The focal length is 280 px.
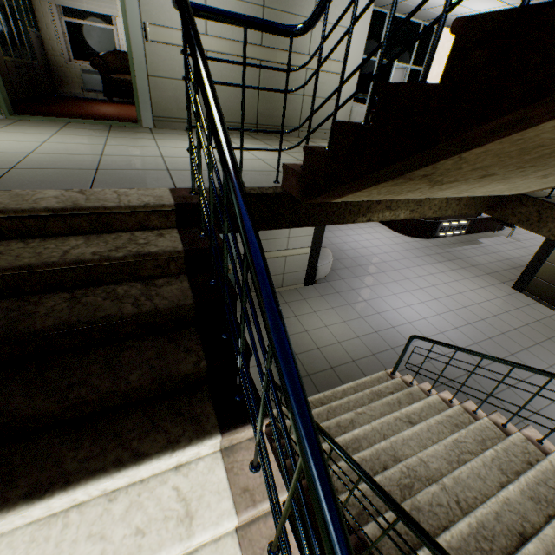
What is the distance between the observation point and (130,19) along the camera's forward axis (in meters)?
3.45

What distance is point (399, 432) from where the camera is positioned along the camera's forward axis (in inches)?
139

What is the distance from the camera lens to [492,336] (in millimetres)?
6395

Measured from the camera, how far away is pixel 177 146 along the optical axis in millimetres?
3176

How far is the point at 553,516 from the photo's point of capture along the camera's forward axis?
2.22m

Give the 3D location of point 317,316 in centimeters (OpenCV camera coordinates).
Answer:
(92, 88, 636)

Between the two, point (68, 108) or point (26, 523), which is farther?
point (68, 108)

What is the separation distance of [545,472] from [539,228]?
2.36m

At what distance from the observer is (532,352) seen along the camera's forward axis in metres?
6.09

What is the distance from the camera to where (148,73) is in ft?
12.5

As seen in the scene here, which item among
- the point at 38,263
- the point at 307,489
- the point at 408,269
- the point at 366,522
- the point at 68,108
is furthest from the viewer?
the point at 408,269

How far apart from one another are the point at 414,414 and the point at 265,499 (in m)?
3.30

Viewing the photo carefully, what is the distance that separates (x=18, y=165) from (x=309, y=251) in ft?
17.6

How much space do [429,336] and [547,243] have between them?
466 centimetres

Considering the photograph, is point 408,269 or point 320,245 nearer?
point 320,245

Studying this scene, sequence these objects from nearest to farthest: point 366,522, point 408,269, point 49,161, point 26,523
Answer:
point 26,523 → point 49,161 → point 366,522 → point 408,269

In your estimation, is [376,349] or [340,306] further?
[340,306]

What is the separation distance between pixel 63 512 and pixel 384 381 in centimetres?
468

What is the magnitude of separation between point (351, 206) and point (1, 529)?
268 centimetres

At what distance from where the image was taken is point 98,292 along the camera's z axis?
4.76 ft

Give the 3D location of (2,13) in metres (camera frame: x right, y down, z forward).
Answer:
(-4.33, -4.16, 4.37)

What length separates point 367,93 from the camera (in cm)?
1041

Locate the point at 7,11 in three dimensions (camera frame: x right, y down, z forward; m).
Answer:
(-4.46, -4.39, 4.58)
